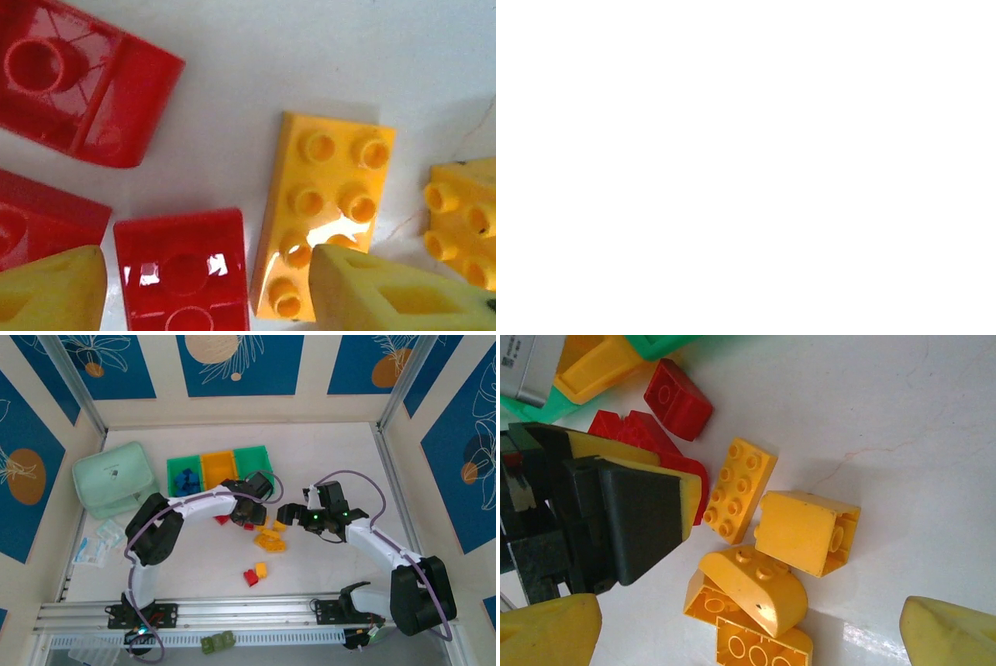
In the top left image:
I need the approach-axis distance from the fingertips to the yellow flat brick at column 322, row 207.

1.9 centimetres

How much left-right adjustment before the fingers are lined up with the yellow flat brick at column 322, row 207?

right by 3.3 centimetres

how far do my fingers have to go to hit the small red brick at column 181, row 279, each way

left by 0.7 centimetres, then down by 0.6 centimetres, then forward by 0.1 centimetres

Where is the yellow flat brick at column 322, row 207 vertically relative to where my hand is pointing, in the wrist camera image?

up by 0.3 centimetres

